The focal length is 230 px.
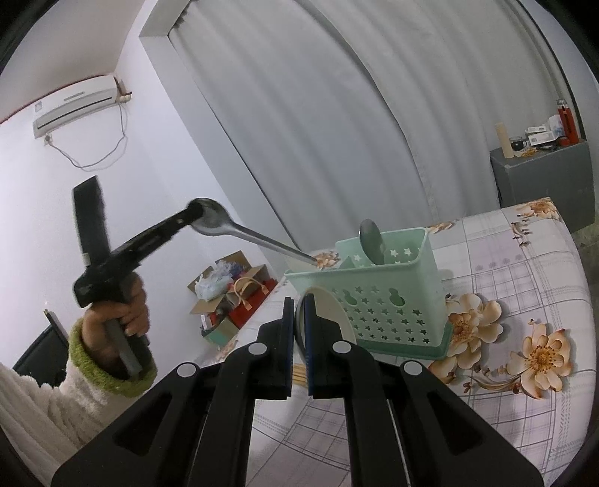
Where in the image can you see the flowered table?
(523, 299)

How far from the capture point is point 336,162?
1221 millimetres

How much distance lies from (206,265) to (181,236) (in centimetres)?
30.8

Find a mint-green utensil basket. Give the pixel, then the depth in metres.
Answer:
(377, 296), 0.214 metres

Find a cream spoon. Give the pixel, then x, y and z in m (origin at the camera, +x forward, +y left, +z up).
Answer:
(327,311), at (0.163, -0.023, -0.047)

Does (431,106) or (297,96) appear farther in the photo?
(297,96)

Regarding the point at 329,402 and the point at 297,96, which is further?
the point at 297,96

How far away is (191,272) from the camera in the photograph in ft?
5.376

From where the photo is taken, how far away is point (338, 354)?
7.6 cm

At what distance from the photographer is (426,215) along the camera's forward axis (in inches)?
43.40

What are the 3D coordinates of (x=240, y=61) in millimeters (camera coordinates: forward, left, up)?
(1077, 358, 1174)

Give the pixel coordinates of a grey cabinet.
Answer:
[543, 180]

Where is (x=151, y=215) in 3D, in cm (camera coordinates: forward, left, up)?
(148.0, 109.9, 23.9)

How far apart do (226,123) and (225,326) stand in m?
1.330

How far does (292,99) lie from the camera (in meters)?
1.115

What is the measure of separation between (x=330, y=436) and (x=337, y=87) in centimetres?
129.6

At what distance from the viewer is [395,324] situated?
222mm

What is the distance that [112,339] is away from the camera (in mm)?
169

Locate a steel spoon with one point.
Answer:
(240,230)

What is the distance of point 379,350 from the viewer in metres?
0.264

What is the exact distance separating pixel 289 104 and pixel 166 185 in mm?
1119

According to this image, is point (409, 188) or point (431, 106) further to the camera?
point (409, 188)
